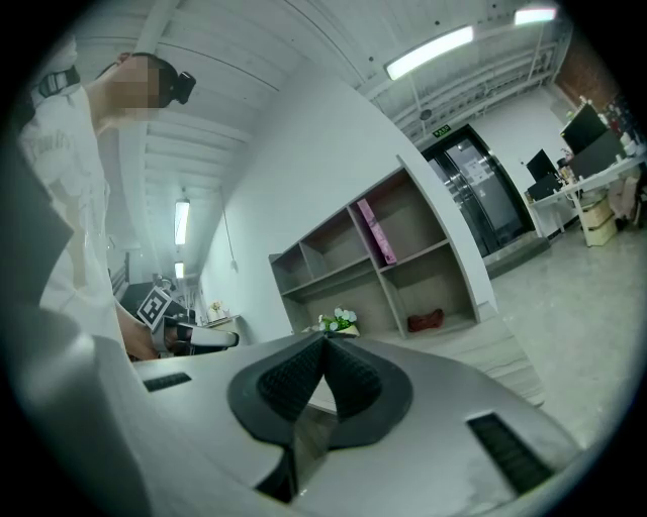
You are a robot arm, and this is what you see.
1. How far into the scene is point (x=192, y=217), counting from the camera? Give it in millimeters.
Roughly 2269 mm.
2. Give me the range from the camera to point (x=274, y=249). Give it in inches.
Roughly 46.4 in.
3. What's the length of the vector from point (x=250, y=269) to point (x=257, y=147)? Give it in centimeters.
Roughly 126.6 cm.
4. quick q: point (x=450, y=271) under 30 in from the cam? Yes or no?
Yes.
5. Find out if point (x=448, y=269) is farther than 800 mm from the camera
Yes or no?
No.
